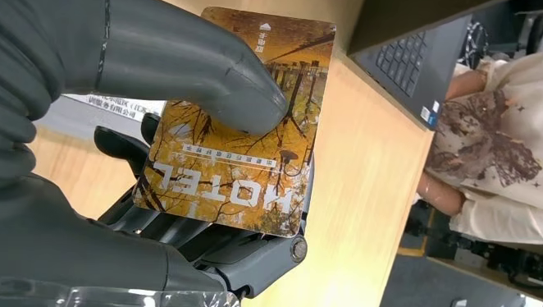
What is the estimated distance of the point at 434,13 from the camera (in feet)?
0.97

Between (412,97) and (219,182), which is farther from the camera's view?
(412,97)

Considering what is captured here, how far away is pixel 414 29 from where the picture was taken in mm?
312

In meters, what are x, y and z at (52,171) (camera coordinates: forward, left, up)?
(0.233, 0.144, -0.012)

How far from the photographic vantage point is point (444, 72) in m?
0.56

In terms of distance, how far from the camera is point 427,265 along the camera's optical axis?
2579 mm

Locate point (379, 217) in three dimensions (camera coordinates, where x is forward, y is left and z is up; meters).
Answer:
(0.523, -0.162, -0.097)

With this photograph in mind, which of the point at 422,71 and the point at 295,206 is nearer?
the point at 295,206

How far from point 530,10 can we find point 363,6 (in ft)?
10.70

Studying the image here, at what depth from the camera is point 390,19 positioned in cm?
34.8

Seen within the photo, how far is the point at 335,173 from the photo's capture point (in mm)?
437

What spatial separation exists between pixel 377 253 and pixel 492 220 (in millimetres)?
396

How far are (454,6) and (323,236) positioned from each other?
0.28 meters

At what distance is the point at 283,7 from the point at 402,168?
319 millimetres

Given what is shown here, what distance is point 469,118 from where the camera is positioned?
0.85m

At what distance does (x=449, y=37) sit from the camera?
543 millimetres
